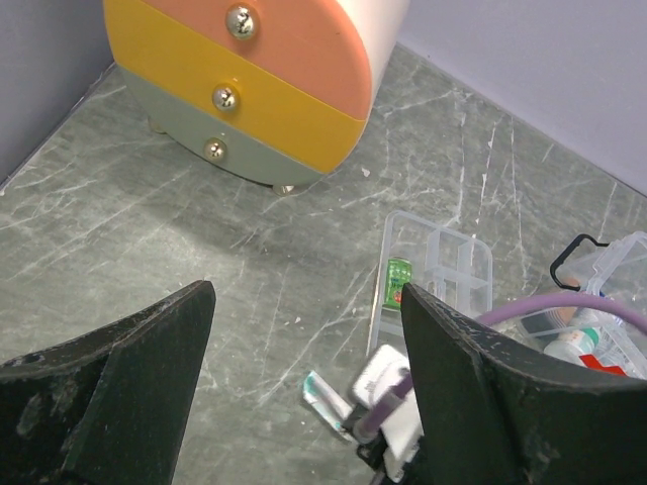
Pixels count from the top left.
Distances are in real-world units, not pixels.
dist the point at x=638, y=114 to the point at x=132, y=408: 82.6 cm
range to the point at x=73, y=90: 43.8 cm
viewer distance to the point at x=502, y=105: 68.9 cm
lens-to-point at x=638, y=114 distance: 64.1 cm
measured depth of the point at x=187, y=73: 32.9 cm
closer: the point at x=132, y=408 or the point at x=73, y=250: The point at x=132, y=408
